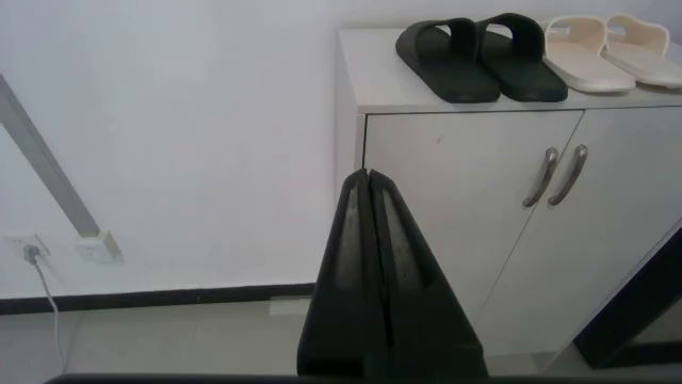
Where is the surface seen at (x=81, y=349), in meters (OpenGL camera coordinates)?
(-0.749, -0.442, -0.987)

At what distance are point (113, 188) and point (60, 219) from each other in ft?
0.61

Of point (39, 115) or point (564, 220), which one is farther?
point (39, 115)

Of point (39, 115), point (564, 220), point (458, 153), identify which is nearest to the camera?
point (458, 153)

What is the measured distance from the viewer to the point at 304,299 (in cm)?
112.4

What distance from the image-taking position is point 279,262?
1013mm

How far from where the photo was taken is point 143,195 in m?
0.81

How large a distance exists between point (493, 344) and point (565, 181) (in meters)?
0.52

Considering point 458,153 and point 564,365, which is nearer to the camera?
point 458,153

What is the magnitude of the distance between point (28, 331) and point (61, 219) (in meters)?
0.46

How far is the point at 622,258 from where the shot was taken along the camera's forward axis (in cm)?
63.1

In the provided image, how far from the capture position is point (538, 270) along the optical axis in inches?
25.05

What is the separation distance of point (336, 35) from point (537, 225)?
472 mm

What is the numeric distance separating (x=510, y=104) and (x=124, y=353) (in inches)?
45.44

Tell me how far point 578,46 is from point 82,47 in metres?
0.82

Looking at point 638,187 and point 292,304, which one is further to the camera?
point 292,304

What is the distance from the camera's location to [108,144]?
0.72 meters

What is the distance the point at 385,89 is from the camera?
1.325 feet

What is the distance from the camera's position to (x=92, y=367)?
902 millimetres

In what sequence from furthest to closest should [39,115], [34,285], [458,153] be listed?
1. [34,285]
2. [39,115]
3. [458,153]

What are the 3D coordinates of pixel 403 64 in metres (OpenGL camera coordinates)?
(0.087, 0.181, -0.470)

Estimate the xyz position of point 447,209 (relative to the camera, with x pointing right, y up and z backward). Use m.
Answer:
(0.155, -0.018, -0.499)

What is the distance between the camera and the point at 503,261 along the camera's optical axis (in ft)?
2.00
